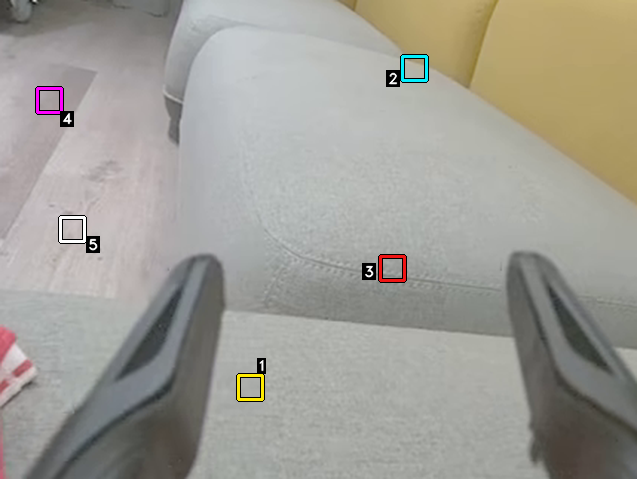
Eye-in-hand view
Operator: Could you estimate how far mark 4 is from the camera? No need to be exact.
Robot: 1.8 m
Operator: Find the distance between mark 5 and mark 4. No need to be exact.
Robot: 0.7 m
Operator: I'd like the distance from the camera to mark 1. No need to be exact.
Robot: 0.3 m
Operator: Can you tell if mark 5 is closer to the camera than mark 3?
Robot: no
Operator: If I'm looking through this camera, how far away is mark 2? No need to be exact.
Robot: 1.5 m
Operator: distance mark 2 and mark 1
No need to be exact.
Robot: 1.2 m
